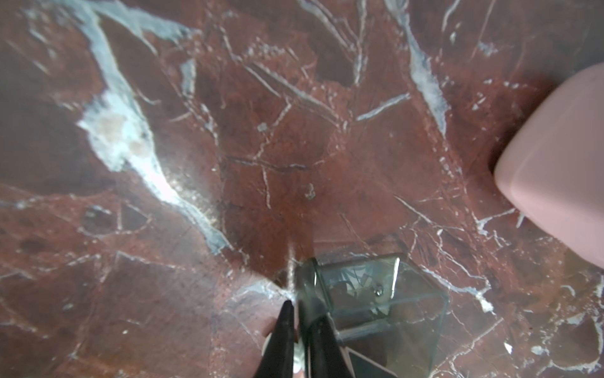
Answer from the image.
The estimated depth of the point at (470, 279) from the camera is 12.0 cm.
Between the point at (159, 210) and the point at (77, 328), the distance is 7.0 cm.
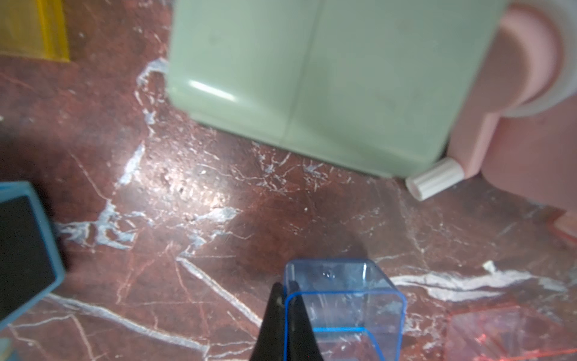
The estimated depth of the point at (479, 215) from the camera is 10.6 cm.
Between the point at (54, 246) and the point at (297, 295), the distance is 11.6 cm.
